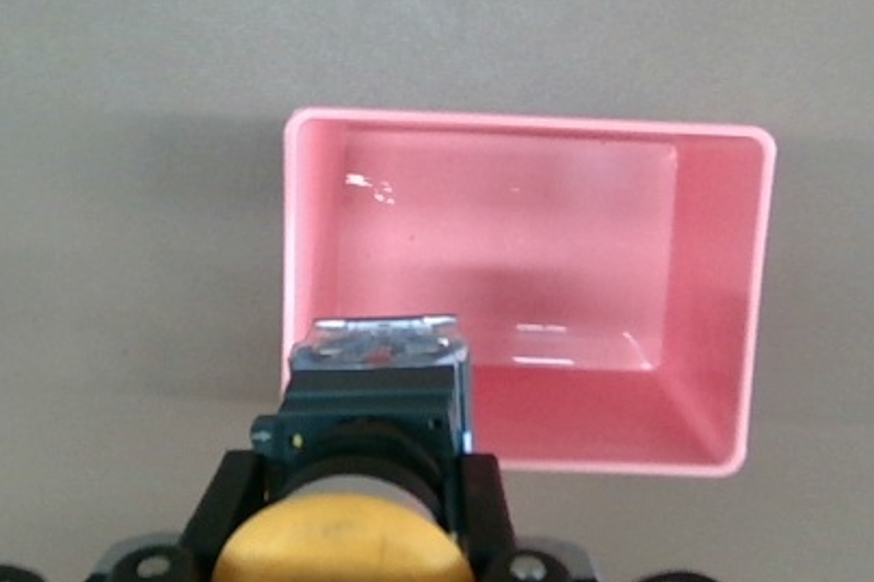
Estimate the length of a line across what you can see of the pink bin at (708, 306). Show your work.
Real size: about 14.4 cm
Edges: (284, 282), (757, 303)
Apparent size = sqrt((757 - 284)^2 + (303 - 282)^2) = 473 px
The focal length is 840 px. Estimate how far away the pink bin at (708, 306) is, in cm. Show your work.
Distance from the camera = focal length * real size / apparent size = 840 * 14.4 / 473 = 25.6 cm
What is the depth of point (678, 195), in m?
0.315
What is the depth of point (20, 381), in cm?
33.4
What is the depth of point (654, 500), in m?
0.339
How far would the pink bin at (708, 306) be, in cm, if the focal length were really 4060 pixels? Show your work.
Distance from the camera = focal length * real size / apparent size = 4060 * 14.4 / 473 = 123.6 cm
